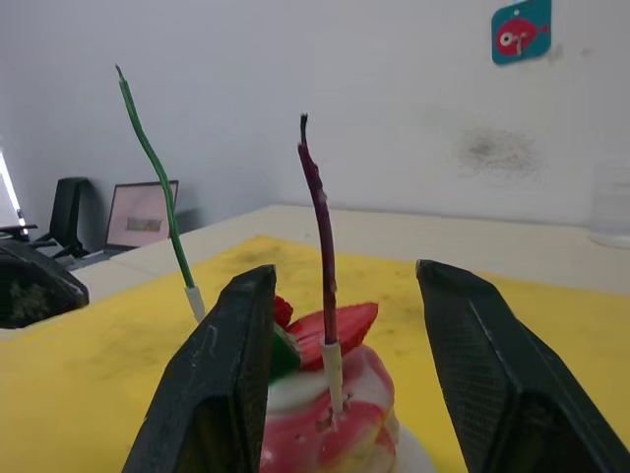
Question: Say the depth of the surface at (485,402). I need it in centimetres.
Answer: Approximately 6.5 centimetres

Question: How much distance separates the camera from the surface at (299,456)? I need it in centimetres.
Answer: Approximately 11.3 centimetres

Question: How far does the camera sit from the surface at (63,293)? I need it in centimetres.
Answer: Approximately 11.5 centimetres

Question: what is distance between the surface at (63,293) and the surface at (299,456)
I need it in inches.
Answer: Approximately 3.4 inches

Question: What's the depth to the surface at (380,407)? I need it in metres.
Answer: Approximately 0.127 metres

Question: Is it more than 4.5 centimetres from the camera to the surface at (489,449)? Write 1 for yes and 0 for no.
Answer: 1

